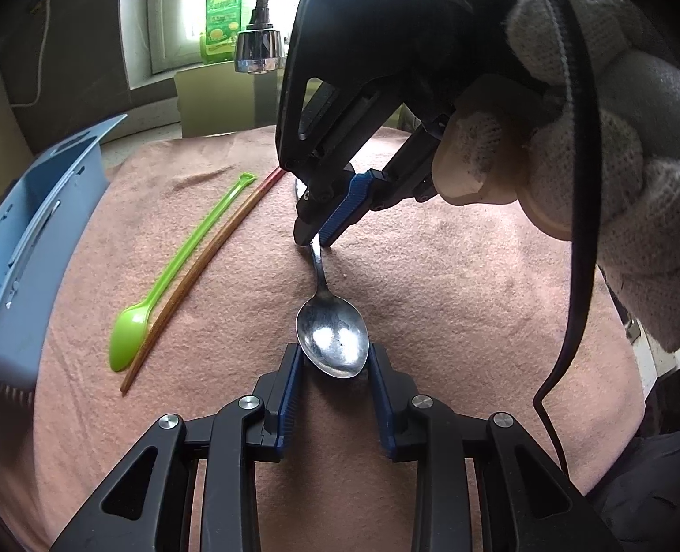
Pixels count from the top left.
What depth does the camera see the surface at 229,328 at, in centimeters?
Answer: 13.1 centimeters, roughly.
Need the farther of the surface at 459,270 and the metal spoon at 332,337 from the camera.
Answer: That's the surface at 459,270.
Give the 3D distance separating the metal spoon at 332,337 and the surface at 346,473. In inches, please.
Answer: They're about 2.5 inches apart.
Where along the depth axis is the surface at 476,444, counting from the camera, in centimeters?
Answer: Maybe 6.2 centimeters.
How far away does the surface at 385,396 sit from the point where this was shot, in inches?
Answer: Roughly 3.2 inches from the viewpoint.
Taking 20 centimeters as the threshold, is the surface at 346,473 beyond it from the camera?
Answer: No.
